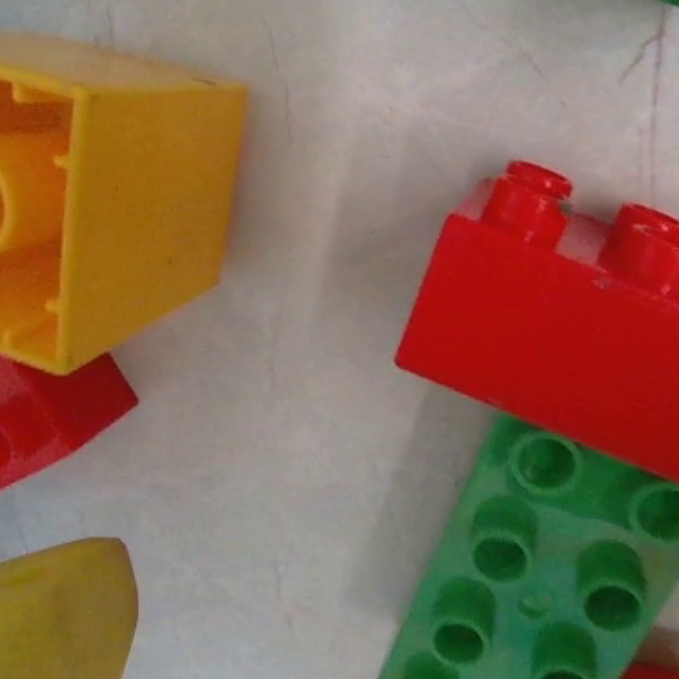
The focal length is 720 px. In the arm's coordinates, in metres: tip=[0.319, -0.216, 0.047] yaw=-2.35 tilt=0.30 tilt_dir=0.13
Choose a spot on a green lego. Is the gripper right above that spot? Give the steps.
Green lego: pixel (567, 548)
Spot straight below the gripper: (435, 523)
Offset right in the image: about 0.019 m
Offset up in the image: about -0.001 m
Image right, in the arm's axes = (cos(yaw), sin(yaw)) = (cos(-2.35), sin(-2.35)) = (-0.703, -0.711)
Image up, in the arm's axes = (-sin(yaw), cos(yaw)) = (0.711, -0.703)
Move = offset right * image right + offset up * image up = 0.019 * (-0.703, -0.711) + (-0.001) * (0.711, -0.703) = (-0.014, -0.013) m
Target = tip + move = (0.319, -0.216) + (-0.014, -0.013) = (0.305, -0.229) m
Distance to move = sqrt((-0.014)^2 + (-0.013)^2) = 0.019 m
Lined up (within 0.02 m)? 0.019 < 0.02, so yes
